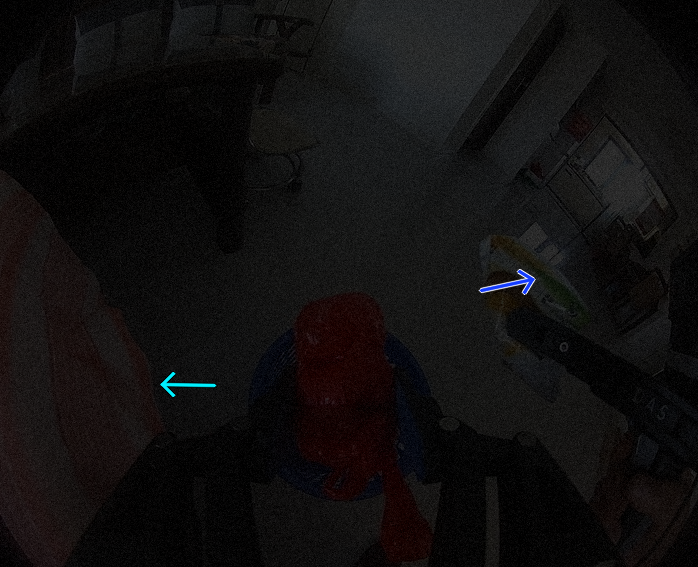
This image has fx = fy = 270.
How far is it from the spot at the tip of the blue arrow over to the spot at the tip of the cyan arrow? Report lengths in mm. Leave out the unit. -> 598
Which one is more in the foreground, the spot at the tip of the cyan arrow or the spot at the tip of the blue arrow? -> spot at the tip of the blue arrow
